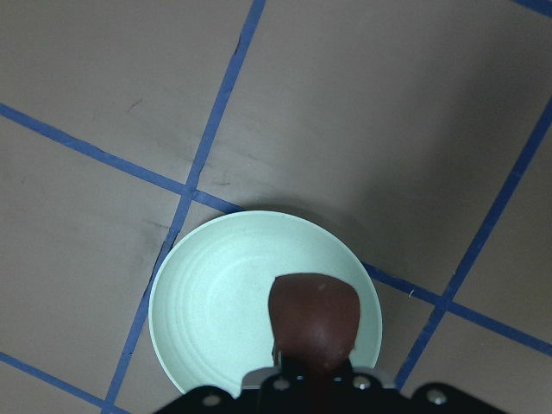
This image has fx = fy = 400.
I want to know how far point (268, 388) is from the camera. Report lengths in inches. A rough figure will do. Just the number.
4
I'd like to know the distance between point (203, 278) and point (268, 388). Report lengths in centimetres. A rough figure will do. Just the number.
25
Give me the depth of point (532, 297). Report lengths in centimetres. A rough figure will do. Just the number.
33
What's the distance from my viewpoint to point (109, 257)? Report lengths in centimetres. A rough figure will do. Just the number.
37
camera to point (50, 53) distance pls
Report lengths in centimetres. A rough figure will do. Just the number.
34
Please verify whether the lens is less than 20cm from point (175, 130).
Nope.
